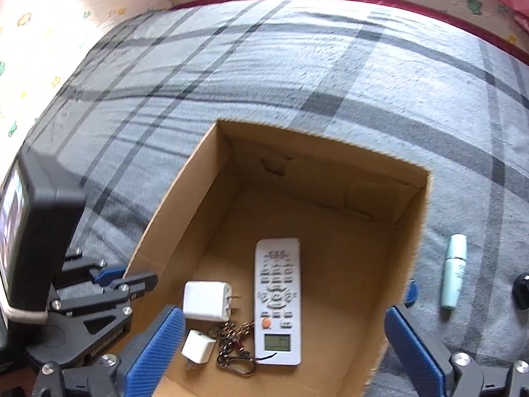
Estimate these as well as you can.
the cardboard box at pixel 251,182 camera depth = 31.5 centimeters
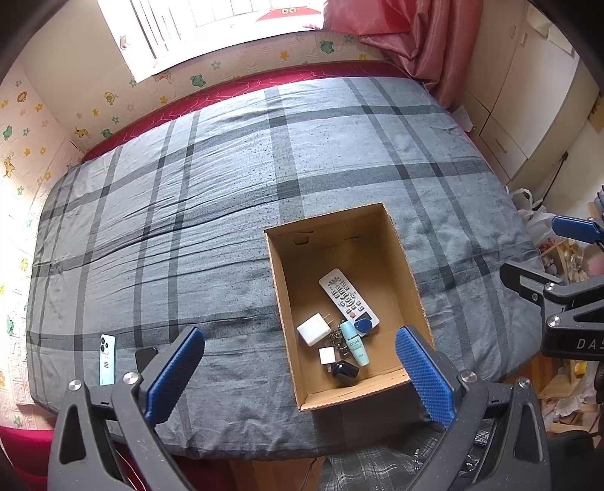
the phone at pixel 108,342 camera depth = 43.8 centimeters
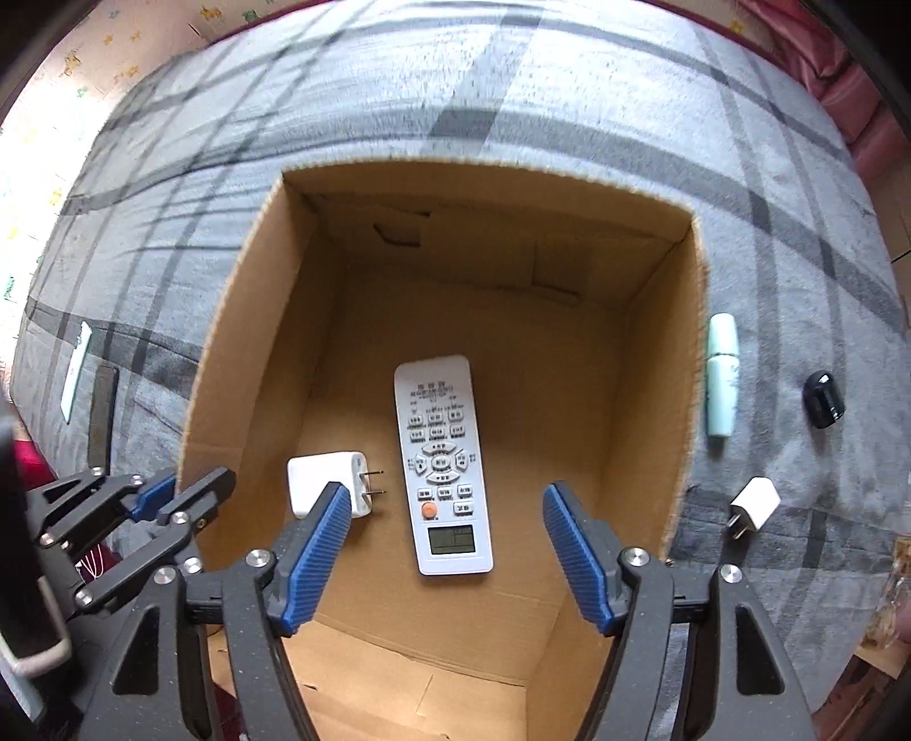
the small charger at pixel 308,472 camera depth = 20.8 centimeters
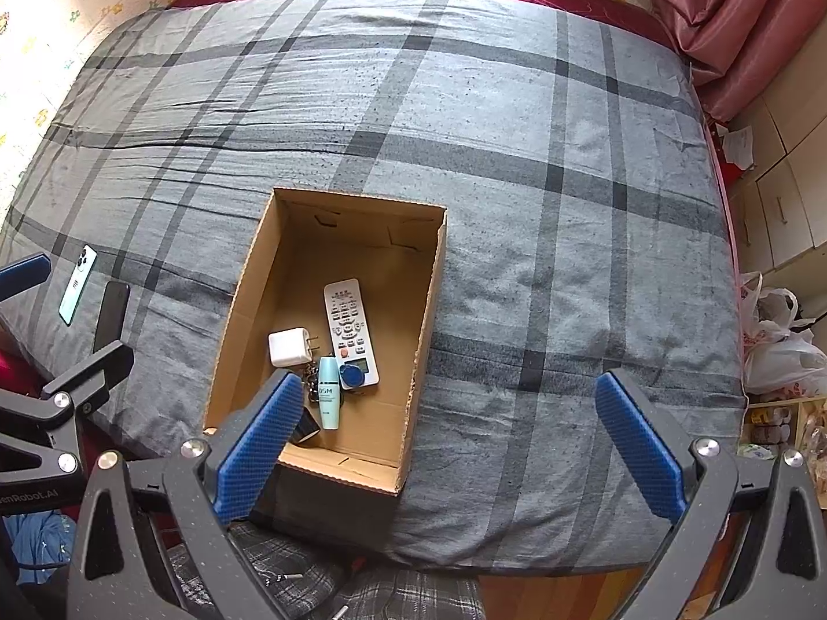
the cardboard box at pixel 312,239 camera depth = 47.4 centimeters
